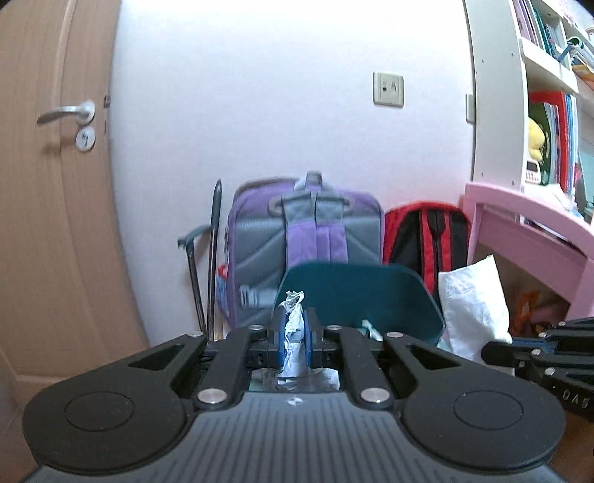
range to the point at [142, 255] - 69 centimetres
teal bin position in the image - [356, 297]
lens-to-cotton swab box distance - not in the image
